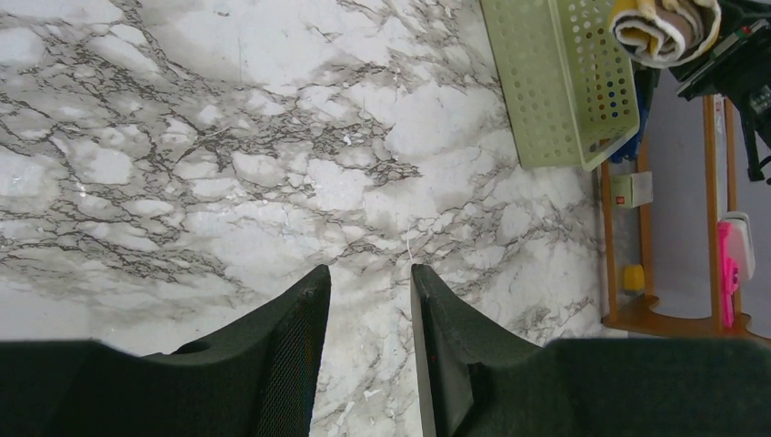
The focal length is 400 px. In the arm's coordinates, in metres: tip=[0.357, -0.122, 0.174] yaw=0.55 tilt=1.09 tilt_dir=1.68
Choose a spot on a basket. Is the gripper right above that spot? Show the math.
Basket: pixel (563, 64)
Where the gripper would land: (226, 260)
Error right in the picture ≈ 0.312 m
Error up in the picture ≈ 0.203 m
Picture right, in the arm's axes = (cos(yaw), sin(yaw)) = (cos(0.55), sin(0.55)) = (0.853, 0.523)
Picture up, in the arm's axes = (-sin(yaw), cos(yaw)) = (-0.523, 0.853)
Move = error right × picture right + error up × picture up = 0.312 × (0.853, 0.523) + 0.203 × (-0.523, 0.853) = (0.160, 0.336) m
Target = tip + move = (0.357, -0.122) + (0.160, 0.336) = (0.517, 0.214) m
Distance to move = √(0.160² + 0.336²) = 0.372 m
Lined up (within 0.02 m)? 0.372 ≥ 0.02, so no
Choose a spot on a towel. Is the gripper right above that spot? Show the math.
Towel: pixel (665, 31)
Where the gripper would land: (226, 260)
Error right in the picture ≈ 0.302 m
Error up in the picture ≈ 0.195 m
Picture right, in the arm's axes = (cos(yaw), sin(yaw)) = (cos(0.55), sin(0.55)) = (0.853, 0.523)
Picture up, in the arm's axes = (-sin(yaw), cos(yaw)) = (-0.523, 0.853)
Move = error right × picture right + error up × picture up = 0.302 × (0.853, 0.523) + 0.195 × (-0.523, 0.853) = (0.156, 0.324) m
Target = tip + move = (0.357, -0.122) + (0.156, 0.324) = (0.513, 0.202) m
Distance to move = √(0.156² + 0.324²) = 0.360 m
Lined up (within 0.02 m)? 0.360 ≥ 0.02, so no
